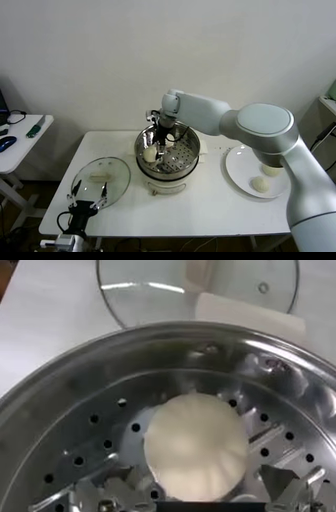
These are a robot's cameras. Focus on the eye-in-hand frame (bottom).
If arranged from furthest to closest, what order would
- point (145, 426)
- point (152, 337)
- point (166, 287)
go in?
point (166, 287), point (145, 426), point (152, 337)

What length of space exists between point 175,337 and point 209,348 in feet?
0.09

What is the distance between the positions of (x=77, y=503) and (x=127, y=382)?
11.7 centimetres

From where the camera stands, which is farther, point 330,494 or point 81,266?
point 81,266

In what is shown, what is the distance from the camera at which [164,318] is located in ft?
1.44

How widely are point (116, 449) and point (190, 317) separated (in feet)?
0.80

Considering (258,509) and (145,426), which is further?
(145,426)

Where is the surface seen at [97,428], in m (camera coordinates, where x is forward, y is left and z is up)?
(0.256, 0.055, -0.033)

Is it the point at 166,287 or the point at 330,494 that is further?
the point at 166,287

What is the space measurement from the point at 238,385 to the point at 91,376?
114mm

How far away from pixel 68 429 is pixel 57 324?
0.761 ft

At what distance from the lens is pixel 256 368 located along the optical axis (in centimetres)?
23.3

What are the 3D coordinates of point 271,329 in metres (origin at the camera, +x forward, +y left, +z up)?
(0.225, -0.074, 0.039)

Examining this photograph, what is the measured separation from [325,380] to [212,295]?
0.10 metres

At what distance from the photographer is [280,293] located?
1.476ft

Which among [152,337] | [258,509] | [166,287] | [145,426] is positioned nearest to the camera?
[258,509]

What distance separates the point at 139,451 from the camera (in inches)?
9.92

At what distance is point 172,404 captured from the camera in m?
0.24

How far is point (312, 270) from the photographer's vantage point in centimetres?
46.1

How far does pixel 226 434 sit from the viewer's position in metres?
0.22

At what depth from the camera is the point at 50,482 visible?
0.808 ft

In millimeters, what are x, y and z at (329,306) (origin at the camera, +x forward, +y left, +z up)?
(447, -231, 113)

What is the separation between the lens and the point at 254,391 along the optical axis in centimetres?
25.7
